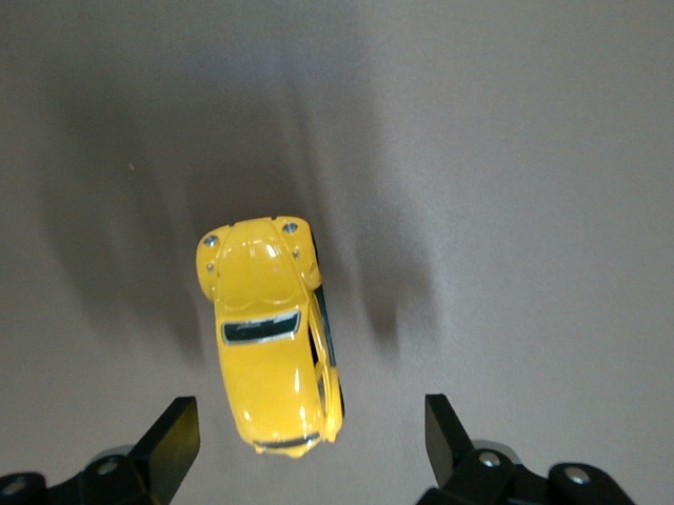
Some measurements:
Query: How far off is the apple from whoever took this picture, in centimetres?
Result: I don't see an apple.
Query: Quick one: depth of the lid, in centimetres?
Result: I can't tell, because I don't see any lid.
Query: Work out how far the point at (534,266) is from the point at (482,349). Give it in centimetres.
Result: roughly 4.3 cm
